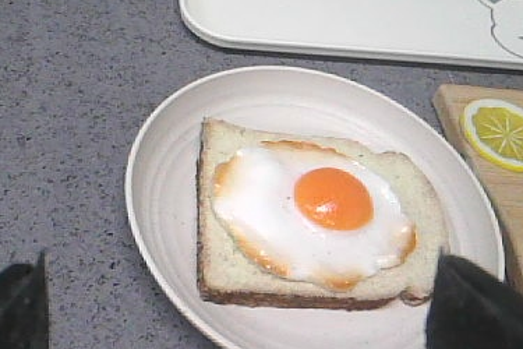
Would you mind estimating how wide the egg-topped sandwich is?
5.3 inches.

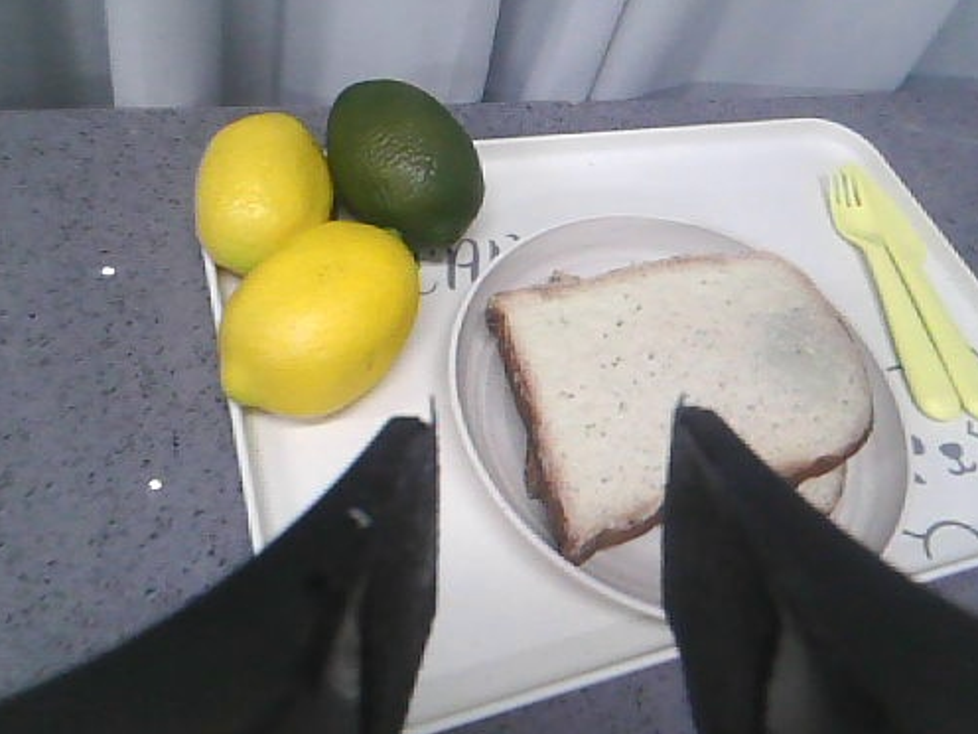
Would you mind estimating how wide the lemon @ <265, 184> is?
2.4 inches.

